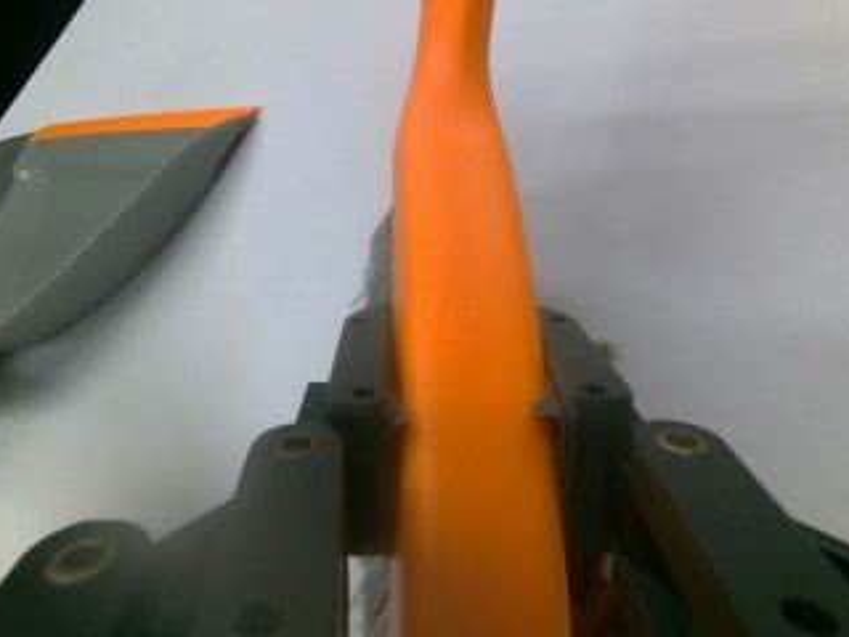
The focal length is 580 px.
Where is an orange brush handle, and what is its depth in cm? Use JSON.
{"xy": [478, 553], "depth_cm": 7.0}
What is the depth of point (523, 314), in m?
0.086
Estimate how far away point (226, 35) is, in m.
0.294
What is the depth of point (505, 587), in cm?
6.8
